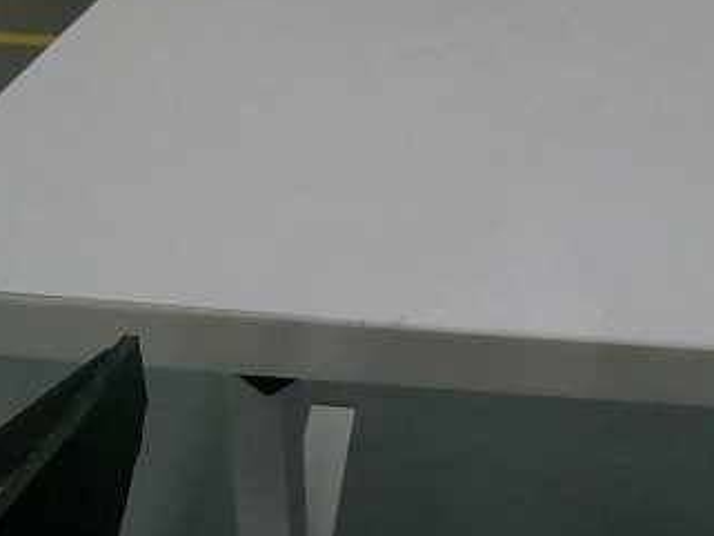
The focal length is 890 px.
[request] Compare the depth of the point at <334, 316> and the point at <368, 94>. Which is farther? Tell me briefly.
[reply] The point at <368, 94>.
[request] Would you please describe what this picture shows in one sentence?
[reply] The picture shows a bare, pale tabletop seen from close up, with a dark gripper finger at the lower left and a grey floor beyond the table's edge.
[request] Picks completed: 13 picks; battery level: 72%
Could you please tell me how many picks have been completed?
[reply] 13 picks have been completed.
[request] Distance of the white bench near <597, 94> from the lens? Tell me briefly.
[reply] The camera is 0.400 m from the white bench near <597, 94>.
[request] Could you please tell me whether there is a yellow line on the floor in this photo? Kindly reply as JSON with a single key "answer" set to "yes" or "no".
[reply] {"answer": "yes"}
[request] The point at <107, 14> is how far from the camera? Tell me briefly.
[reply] The depth is 0.481 m.
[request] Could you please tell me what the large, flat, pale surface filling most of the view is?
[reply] It is the top of a white table.
